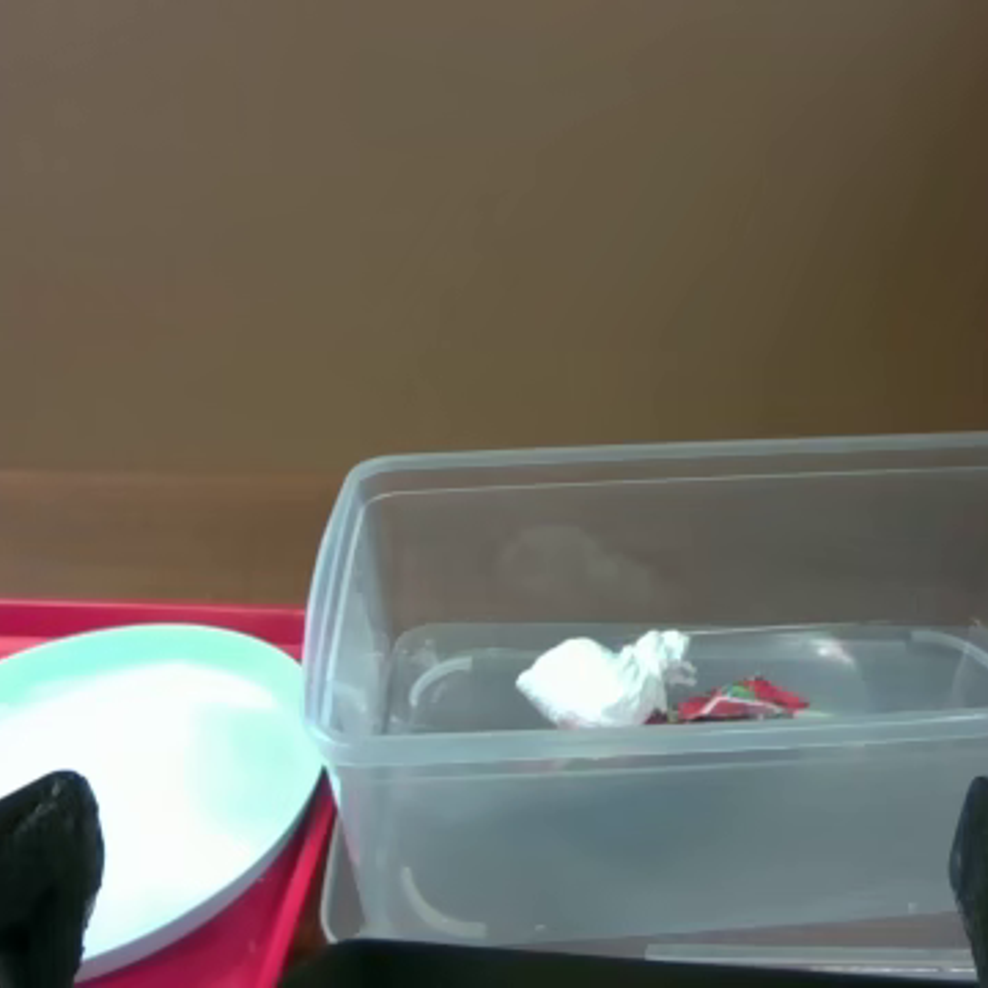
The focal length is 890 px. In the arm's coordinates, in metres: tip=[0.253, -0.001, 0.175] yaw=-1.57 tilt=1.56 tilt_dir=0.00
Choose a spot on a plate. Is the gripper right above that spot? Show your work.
Plate: at (155, 709)
Going straight down, the gripper lands: below the picture
Error right in the picture ~ -0.163 m
Error up in the picture ~ 0.239 m
Picture right, in the arm's axes = (cos(yaw), sin(yaw)) = (cos(-1.57), sin(-1.57)) = (0.001, -1.000)
Picture up, in the arm's axes = (-sin(yaw), cos(yaw)) = (1.000, 0.001)
Move = error right * picture right + error up * picture up = -0.163 * (0.001, -1.000) + 0.239 * (1.000, 0.001) = (0.239, 0.163) m
Goal = tip + move = (0.253, -0.001) + (0.239, 0.163) = (0.492, 0.162) m
Distance to move = sqrt(0.239**2 + 0.163**2) = 0.289 m
Lined up (within 0.02 m)? 0.289 >= 0.02, so no
